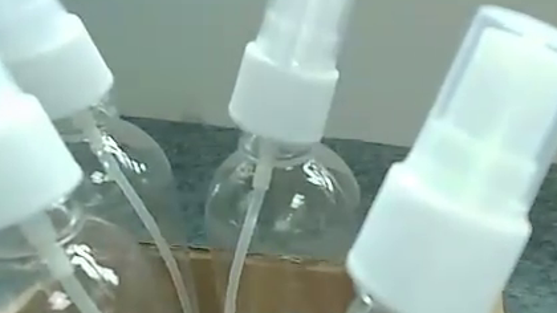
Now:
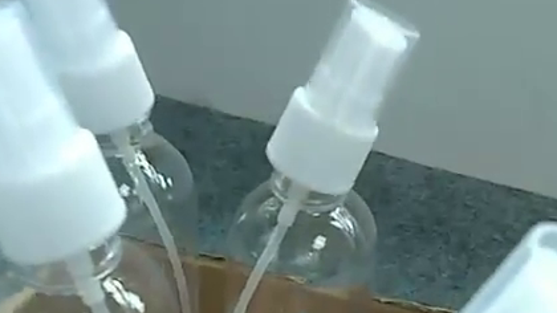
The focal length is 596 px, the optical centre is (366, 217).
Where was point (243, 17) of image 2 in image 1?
[221, 27]
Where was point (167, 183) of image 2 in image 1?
[141, 168]
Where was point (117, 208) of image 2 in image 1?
[70, 171]
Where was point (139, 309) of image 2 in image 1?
[114, 281]
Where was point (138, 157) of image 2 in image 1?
[107, 142]
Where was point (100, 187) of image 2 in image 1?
[44, 146]
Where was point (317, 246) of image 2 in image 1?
[296, 204]
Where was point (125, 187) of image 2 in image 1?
[97, 174]
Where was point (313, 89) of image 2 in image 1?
[264, 38]
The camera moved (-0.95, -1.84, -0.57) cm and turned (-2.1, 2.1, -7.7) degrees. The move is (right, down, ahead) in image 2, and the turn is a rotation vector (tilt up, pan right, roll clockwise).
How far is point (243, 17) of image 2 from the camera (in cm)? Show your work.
Match in image 1: (221, 27)
Lens distortion: small
Without the rotation = (221, 27) rotated by (2.1, -2.1, 7.7) degrees = (225, -19)
Shift in y = -19 - 17 = -36 px
Pixels from centre = -19 - 217 = -236 px
Depth = (focal length * move down - pixels from centre * move ahead) / shift = (596 * (-1.84) - (-236) * (-0.57)) / (-36) = (-1096.64 - 134.52) / (-36) = -1231.16 / (-36) = 34.2 cm
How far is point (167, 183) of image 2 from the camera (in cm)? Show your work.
Match in image 1: (141, 168)
Lens distortion: small
Without the rotation = (141, 168) rotated by (2.1, -2.1, 7.7) degrees = (125, 113)
Shift in y = 113 - 183 = -70 px
Pixels from centre = 113 - 217 = -104 px
Depth = (focal length * move down - pixels from centre * move ahead) / shift = (596 * (-1.84) - (-104) * (-0.57)) / (-70) = (-1096.64 - 59.28) / (-70) = -1155.92 / (-70) = 16.5 cm
